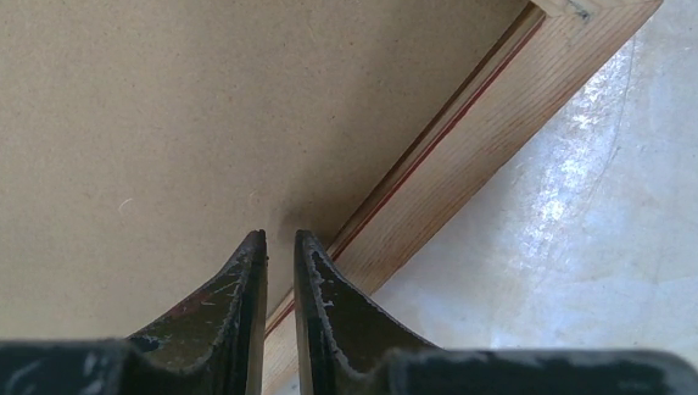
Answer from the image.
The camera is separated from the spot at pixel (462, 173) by 12.7 centimetres.
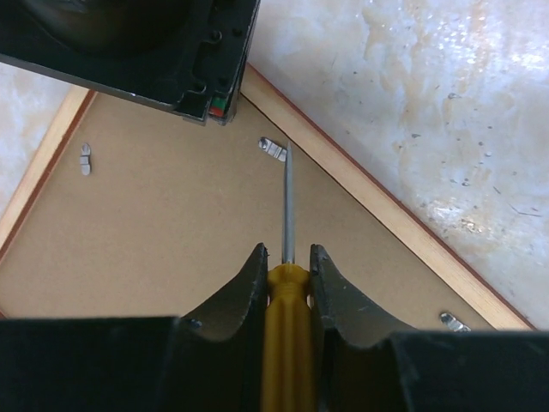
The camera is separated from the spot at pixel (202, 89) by 13.9 centimetres.
